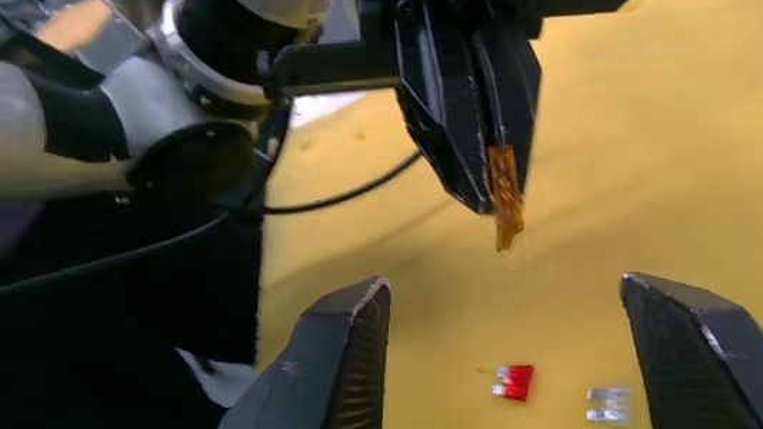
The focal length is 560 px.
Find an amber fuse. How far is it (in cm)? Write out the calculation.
Location: (503, 209)
Edges: (503, 145), (511, 244)
Span in the image = sqrt((511 - 503)^2 + (244 - 145)^2) = 99 px
Real span ≈ 2.1 cm
Distance = focal length * real span / span in the image = 560 * 2.1 / 99 = 11.9 cm
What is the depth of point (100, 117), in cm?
26.1
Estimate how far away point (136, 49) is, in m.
0.276
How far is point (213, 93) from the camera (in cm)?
27.3
